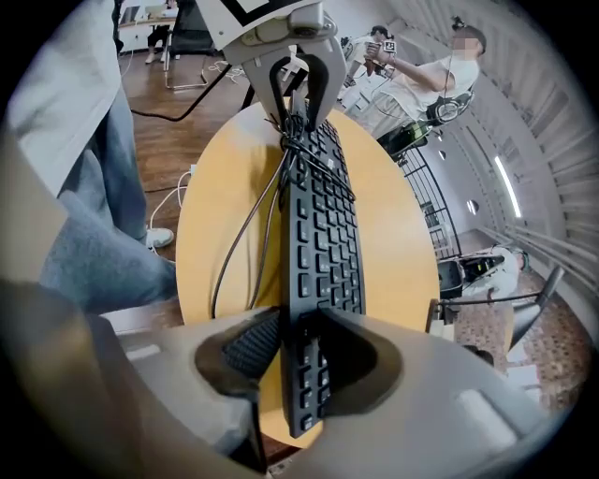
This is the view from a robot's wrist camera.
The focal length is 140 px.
[request] How far away does point 379,250 sit from the point where this was shot? A rough figure will do.
[reply] The camera depth at point 379,250 is 24 cm.
[request] Check whether the distance from the camera to the keyboard at pixel 323,243 exceeds 6 cm.
[reply] yes
[request] ok so point 264,352 and point 247,139, which one is further away from the camera in this shot
[reply] Checking point 264,352 against point 247,139, the farther from the camera turns out to be point 247,139.
[request] Do you think point 409,292 or point 311,195 is closer to the camera?
[reply] Comparing point 409,292 with point 311,195, the nearer to the camera is point 311,195.
[request] camera distance: point 344,141 less than point 287,221?
[reply] no
